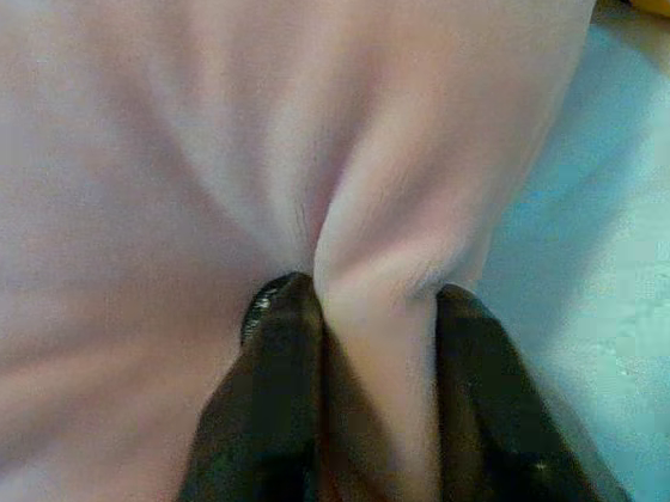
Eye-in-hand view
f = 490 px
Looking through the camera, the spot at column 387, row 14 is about 7.2 centimeters away.
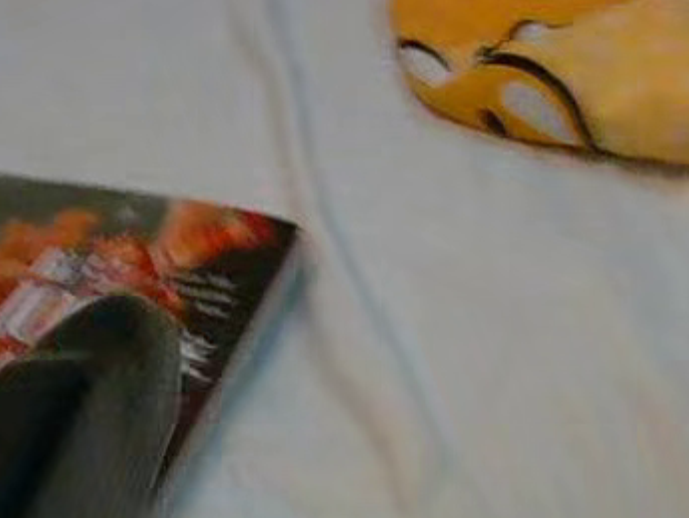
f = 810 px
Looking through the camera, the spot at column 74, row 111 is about 40.1 centimeters away.
